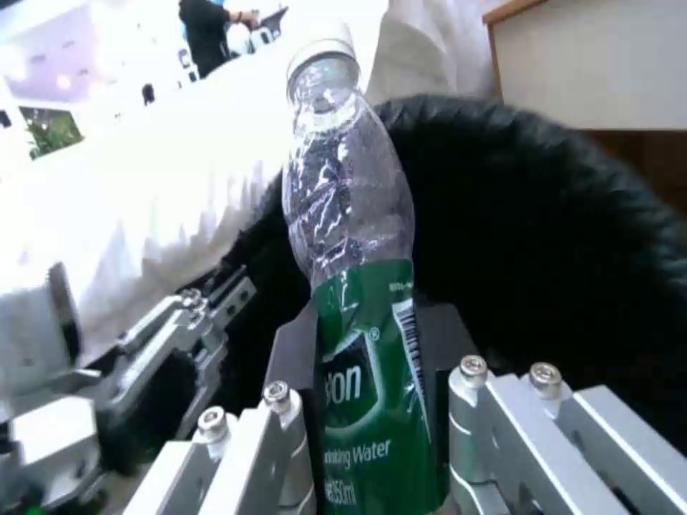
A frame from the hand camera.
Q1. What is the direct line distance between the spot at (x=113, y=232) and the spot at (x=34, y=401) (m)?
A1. 0.484 metres

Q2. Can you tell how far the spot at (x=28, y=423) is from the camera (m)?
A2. 0.165 metres

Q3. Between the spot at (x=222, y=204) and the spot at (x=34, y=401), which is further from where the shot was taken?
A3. The spot at (x=222, y=204)

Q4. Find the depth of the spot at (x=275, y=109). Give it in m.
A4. 0.623 metres

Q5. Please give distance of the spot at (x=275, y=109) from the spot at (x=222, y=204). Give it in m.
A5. 0.157 metres

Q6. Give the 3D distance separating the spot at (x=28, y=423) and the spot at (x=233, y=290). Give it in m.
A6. 0.107 metres

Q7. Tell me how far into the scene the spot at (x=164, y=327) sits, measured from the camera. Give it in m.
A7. 0.193 metres

